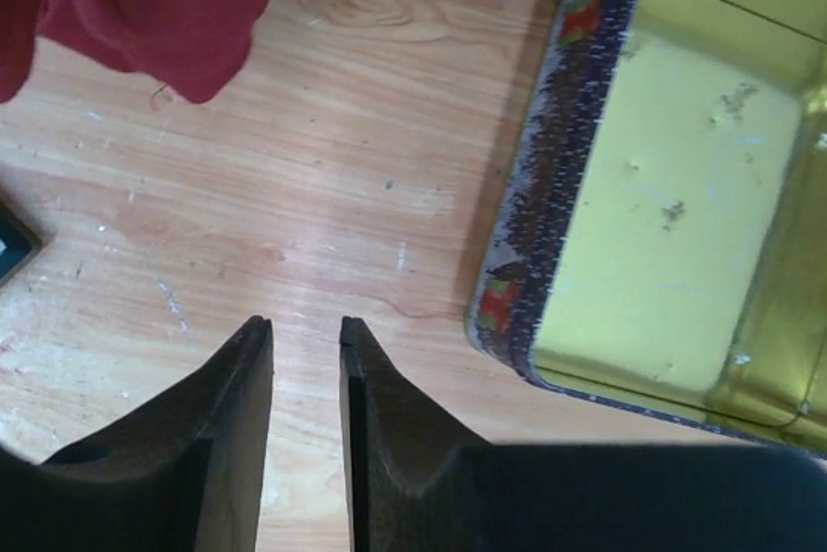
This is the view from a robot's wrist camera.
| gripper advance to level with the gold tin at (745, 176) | 12.8 centimetres. |
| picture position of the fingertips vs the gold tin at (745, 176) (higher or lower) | Lower. |
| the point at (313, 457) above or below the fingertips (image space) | Below. |
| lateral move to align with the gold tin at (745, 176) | Right 18.7 centimetres. |
